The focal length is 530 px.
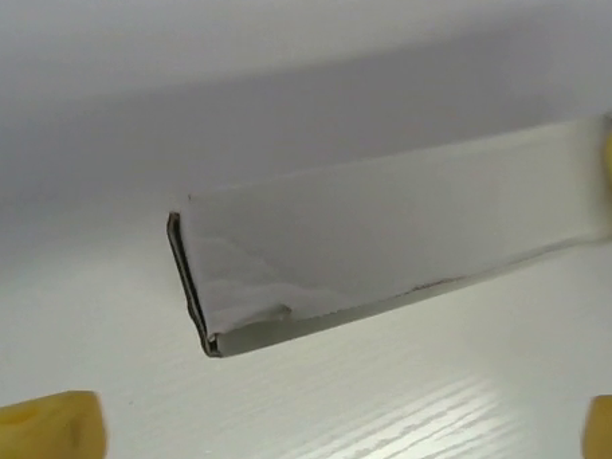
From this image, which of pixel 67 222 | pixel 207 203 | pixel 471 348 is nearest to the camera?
pixel 207 203

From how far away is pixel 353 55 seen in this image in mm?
261

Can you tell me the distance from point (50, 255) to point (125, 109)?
7.1 cm

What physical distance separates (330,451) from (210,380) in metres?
0.065

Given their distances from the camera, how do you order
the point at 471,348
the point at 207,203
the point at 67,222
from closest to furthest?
1. the point at 207,203
2. the point at 67,222
3. the point at 471,348

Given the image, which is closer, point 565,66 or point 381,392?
point 381,392

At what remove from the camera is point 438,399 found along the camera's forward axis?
0.253 metres

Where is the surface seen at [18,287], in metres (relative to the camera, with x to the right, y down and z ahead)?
(-0.119, 0.024, 0.223)

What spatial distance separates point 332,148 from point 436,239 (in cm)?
11.6

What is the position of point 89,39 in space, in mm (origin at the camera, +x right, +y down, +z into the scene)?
(-96, -85, 237)

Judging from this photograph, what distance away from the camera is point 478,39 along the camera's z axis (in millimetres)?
276

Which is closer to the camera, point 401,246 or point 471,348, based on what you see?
point 401,246

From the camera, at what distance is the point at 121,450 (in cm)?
22.5

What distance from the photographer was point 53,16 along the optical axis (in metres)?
0.235

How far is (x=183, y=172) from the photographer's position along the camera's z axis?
0.240 m

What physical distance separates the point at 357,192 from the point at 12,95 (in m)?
0.169

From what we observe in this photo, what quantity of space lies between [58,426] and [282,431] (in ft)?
0.550

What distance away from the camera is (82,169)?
9.13 inches

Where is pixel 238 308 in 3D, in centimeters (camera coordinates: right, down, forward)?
(-1.7, 2.0, 13.4)

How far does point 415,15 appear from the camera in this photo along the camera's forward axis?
10.63 inches

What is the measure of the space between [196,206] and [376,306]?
55mm

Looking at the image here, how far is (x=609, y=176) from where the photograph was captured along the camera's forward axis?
0.535ft
